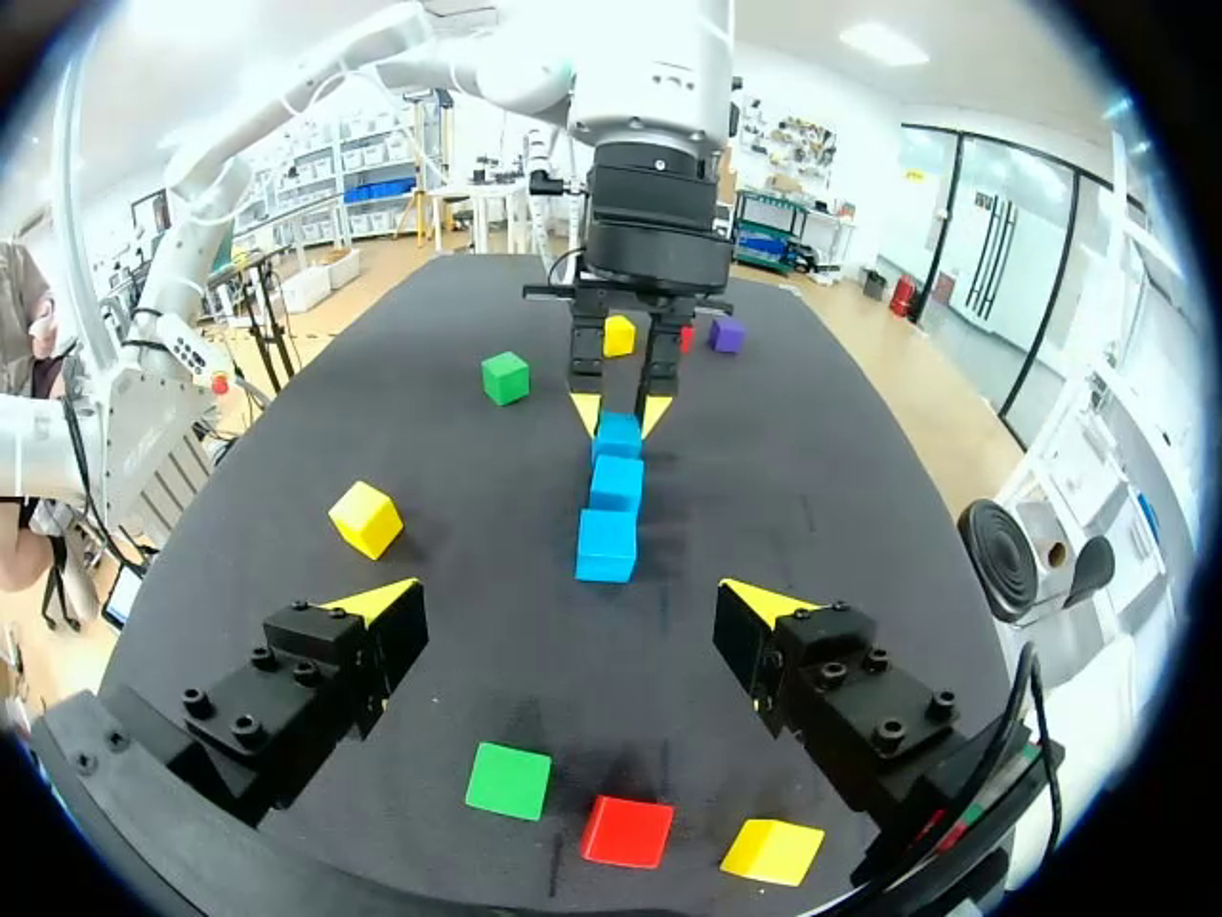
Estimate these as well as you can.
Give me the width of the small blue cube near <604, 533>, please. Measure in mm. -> Close to 30 mm.
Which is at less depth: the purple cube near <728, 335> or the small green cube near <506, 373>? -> Closer: the small green cube
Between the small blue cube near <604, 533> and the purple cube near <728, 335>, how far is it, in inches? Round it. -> Looks like 12 in.
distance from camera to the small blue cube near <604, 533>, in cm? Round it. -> About 21 cm from the camera.
